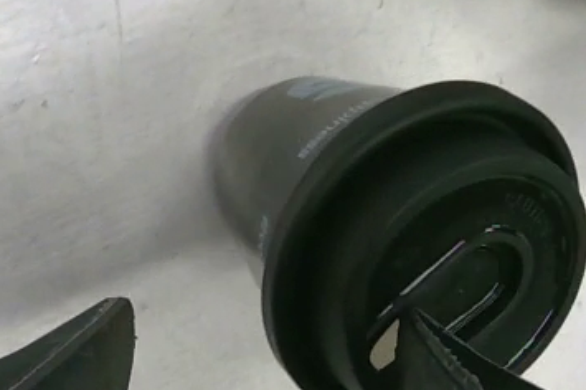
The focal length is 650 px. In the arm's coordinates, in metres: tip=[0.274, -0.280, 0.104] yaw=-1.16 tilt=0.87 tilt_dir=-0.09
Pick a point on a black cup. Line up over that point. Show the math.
Black cup: pixel (377, 202)
Spot straight below the gripper: (261, 318)
Gap right in the image ~ 0.016 m
Gap up in the image ~ 0.028 m
Image right, in the arm's axes = (cos(yaw), sin(yaw)) = (cos(-1.16), sin(-1.16)) = (0.399, -0.917)
Image up, in the arm's axes = (-sin(yaw), cos(yaw)) = (0.917, 0.399)
Move = gap right * image right + gap up * image up = 0.016 * (0.399, -0.917) + 0.028 * (0.917, 0.399) = (0.032, -0.003) m
Goal = tip + move = (0.274, -0.280) + (0.032, -0.003) = (0.306, -0.283) m
Distance to move = sqrt(0.032**2 + (-0.003)**2) = 0.032 m
Lined up before moving (within 0.02 m)? 0.032 >= 0.02, so no
